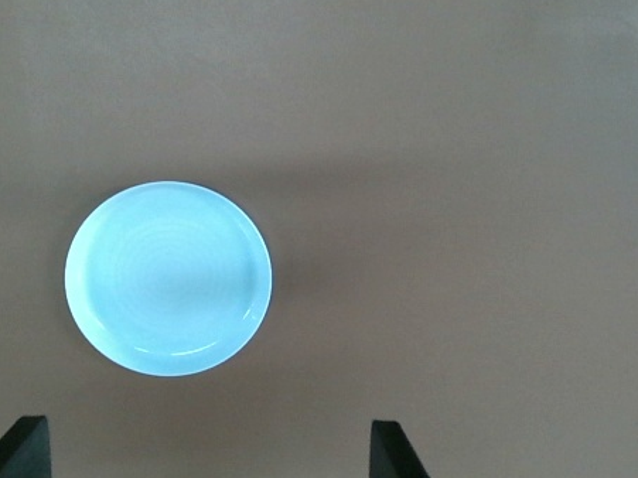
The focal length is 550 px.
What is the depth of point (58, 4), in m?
0.449
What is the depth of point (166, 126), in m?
0.480
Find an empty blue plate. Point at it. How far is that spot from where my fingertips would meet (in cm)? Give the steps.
Where the fingertips would meet: pixel (214, 433), depth ≈ 16.4 cm
Empty blue plate: pixel (170, 279), depth ≈ 50.9 cm
Forward = object depth - fingertip depth = 50.9 - 16.4 = 34.5 cm
Right of the fingertips ≈ -6.4 cm
Down from the fingertips ≈ -1.8 cm
Distance = √(forward² + right² + down²) = √(34.5² + (-6.4)² + (-1.8)²) = 35.1 cm
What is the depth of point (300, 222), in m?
0.512
